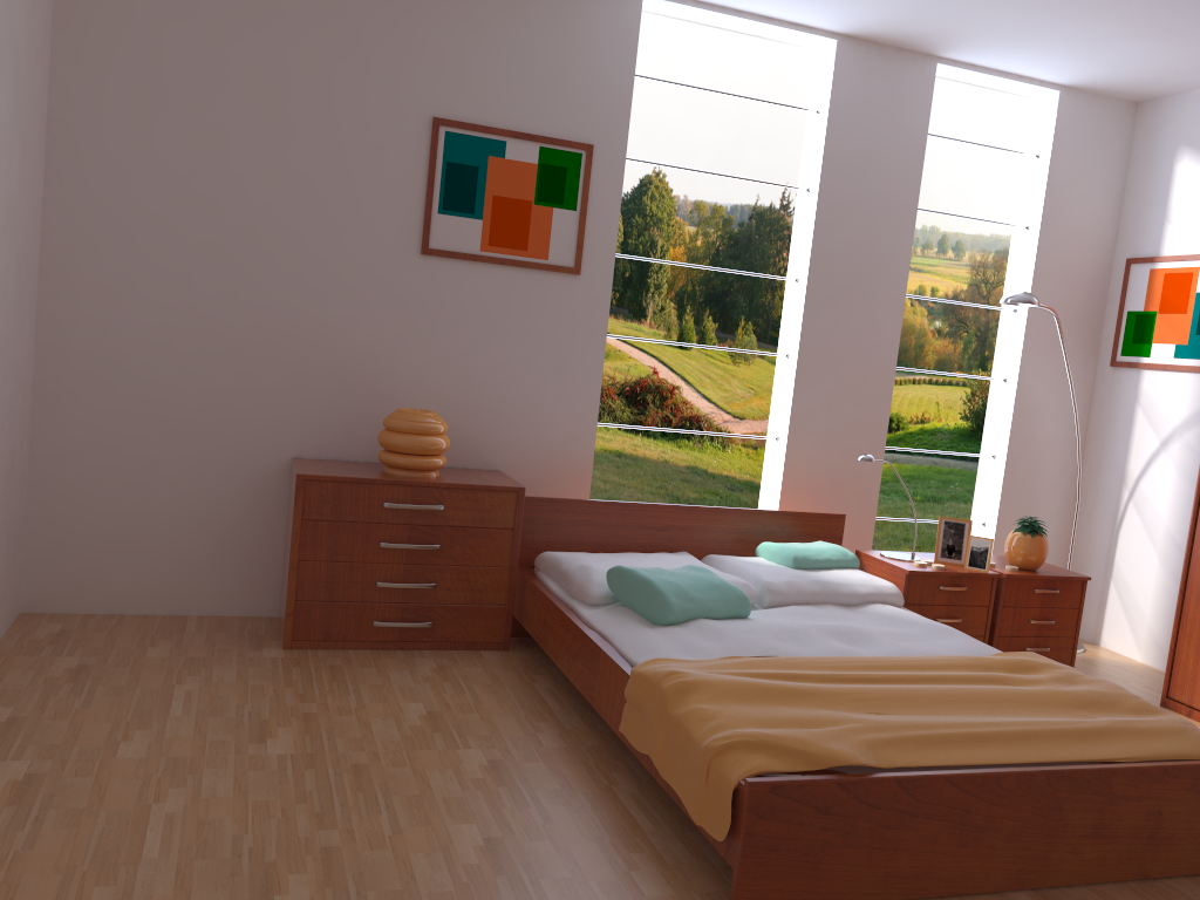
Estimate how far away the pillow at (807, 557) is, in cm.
415.2
